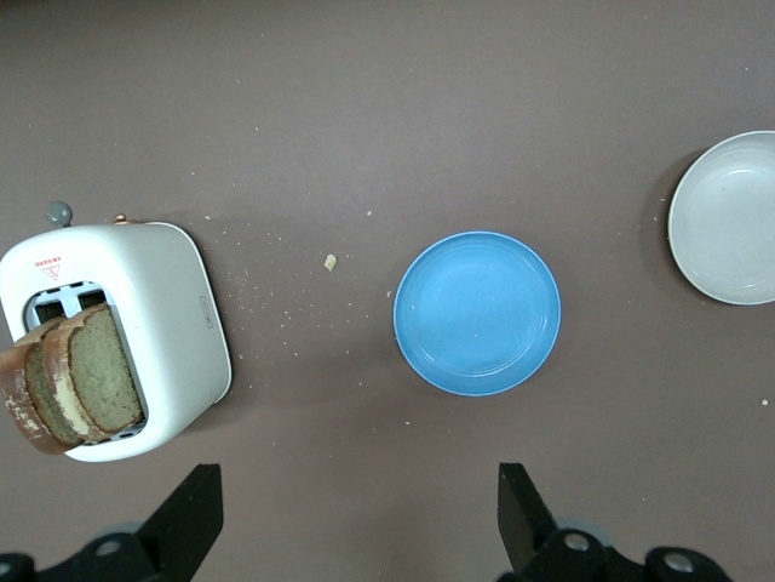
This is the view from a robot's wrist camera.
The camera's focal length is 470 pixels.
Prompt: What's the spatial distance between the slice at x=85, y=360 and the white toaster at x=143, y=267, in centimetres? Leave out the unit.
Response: 9.9

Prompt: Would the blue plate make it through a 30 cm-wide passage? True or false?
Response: True

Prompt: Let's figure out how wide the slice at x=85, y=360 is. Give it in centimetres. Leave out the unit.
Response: 6.2

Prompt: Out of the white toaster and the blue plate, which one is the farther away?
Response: blue plate

